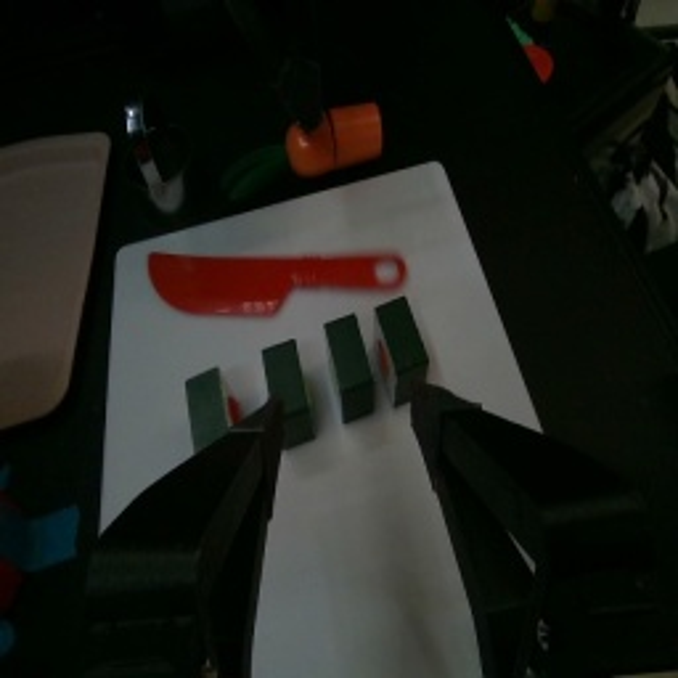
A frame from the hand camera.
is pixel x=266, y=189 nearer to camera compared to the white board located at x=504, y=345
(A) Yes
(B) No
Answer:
B
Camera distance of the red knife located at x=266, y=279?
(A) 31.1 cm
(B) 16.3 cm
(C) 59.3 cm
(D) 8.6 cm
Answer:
A
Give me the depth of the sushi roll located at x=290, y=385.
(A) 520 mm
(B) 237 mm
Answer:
B
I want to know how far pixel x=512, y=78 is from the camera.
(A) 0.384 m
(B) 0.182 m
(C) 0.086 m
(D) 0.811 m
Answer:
A
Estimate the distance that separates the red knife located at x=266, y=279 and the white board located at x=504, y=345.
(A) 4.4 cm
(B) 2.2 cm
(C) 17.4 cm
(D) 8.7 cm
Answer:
C
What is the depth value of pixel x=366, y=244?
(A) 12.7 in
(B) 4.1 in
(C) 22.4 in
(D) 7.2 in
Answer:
A
